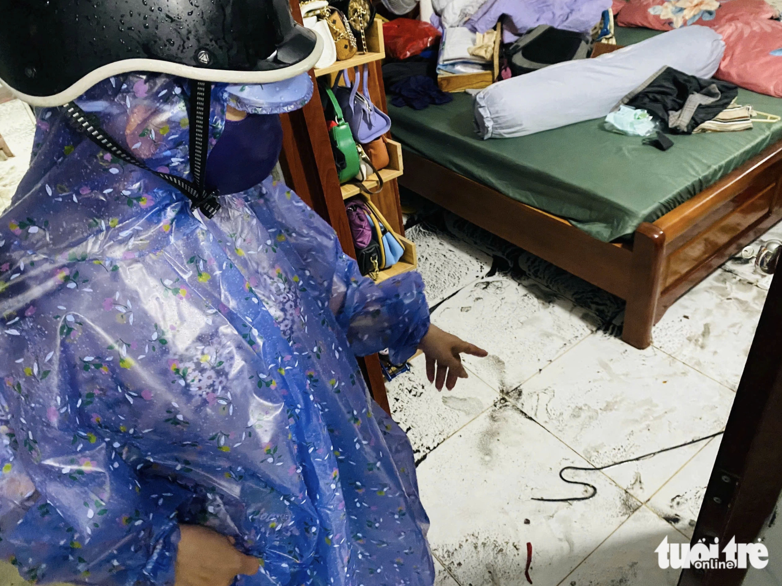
how far apart the green handbag at 342,144 and the wooden plank at 521,224
I need it in m. No need to be exact. Answer: ~0.9 m
Looking at this photo, what's the depth of the crumpled clothing at 680,99 in m? No need to be exact. Answer: ~2.8 m
Between the two, the white bolster pillow at 591,82 and the green handbag at 342,144, which is the larger? Answer: the white bolster pillow
Is the white bolster pillow at 591,82's width under 0.4 m? Answer: yes
More than 0.11 m wide: is that true of the wooden plank at 521,224? Answer: yes
How far away from the viewer does the green handbag at 342,144 sit in m? No need to be exact. Answer: ~2.3 m
Of the two, the black electrical cord at 611,465 and the dark backpack at 546,48, which one is farther back? Answer: the dark backpack
